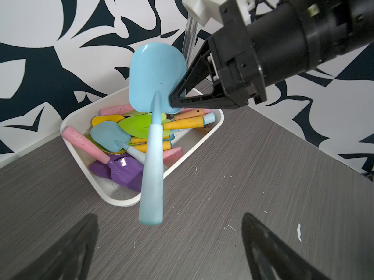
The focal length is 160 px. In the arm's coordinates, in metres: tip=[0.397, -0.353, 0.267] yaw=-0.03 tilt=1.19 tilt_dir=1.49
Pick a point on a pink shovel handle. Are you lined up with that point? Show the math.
Pink shovel handle: pixel (85, 145)
Spot straight below the gripper: (151, 261)
Error right in the image ≈ -0.147 m
Error up in the image ≈ 0.172 m
Image right, in the arm's axes = (cos(yaw), sin(yaw)) = (cos(-0.03), sin(-0.03)) = (1.000, -0.030)
Image up, in the arm's axes = (-sin(yaw), cos(yaw)) = (0.030, 1.000)
Move = error right × image right + error up × image up = -0.147 × (1.000, -0.030) + 0.172 × (0.030, 1.000) = (-0.142, 0.176) m
Target = tip + move = (0.397, -0.353) + (-0.142, 0.176) = (0.255, -0.177) m
Distance to move = √((-0.142)² + 0.176²) = 0.226 m
Lined up (within 0.02 m)? 0.226 ≥ 0.02, so no
